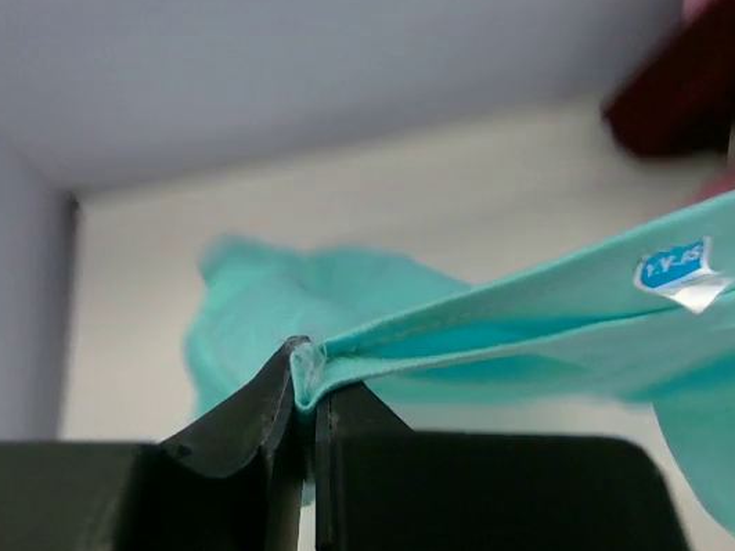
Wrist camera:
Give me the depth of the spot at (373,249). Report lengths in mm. 606 mm.
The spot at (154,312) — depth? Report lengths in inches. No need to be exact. 24 in.
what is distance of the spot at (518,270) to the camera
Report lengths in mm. 580 mm.
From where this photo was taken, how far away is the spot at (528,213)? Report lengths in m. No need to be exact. 0.61 m.
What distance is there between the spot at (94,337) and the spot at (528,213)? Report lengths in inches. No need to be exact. 20 in.
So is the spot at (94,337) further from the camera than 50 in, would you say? No.
